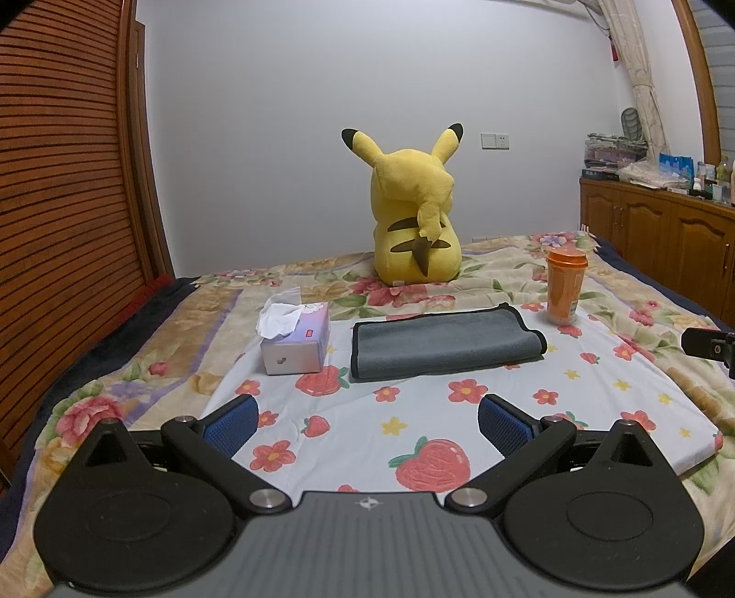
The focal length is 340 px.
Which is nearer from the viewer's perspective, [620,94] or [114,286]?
[114,286]

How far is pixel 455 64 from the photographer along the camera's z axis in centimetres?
147.4

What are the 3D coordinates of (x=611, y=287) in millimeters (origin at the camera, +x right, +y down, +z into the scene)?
(655, -84, 762)

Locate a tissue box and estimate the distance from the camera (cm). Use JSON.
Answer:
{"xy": [296, 340], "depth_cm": 50.1}

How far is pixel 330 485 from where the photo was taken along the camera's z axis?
0.318 metres

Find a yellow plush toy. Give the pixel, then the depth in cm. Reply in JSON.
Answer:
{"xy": [414, 221], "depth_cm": 84.5}

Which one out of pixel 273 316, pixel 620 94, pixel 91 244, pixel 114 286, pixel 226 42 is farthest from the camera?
pixel 620 94

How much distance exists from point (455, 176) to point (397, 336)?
4.905ft

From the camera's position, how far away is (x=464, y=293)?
80.9 centimetres

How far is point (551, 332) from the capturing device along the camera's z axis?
1.846 ft

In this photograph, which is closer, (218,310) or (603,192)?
(218,310)

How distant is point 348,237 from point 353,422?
1.576 meters

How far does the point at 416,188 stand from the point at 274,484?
0.705 m

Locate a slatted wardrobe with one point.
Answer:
[64, 184]

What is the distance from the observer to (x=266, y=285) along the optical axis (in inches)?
39.11

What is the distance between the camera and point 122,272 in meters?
0.741

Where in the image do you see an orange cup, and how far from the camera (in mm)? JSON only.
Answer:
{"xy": [565, 288], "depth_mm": 547}

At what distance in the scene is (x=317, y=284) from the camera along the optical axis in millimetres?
998

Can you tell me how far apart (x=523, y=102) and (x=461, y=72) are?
407mm

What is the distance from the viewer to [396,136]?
1655 mm

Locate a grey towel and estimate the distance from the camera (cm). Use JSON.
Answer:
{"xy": [441, 343], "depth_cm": 54.0}

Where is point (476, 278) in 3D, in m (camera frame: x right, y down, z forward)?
(0.281, -0.106, 0.888)
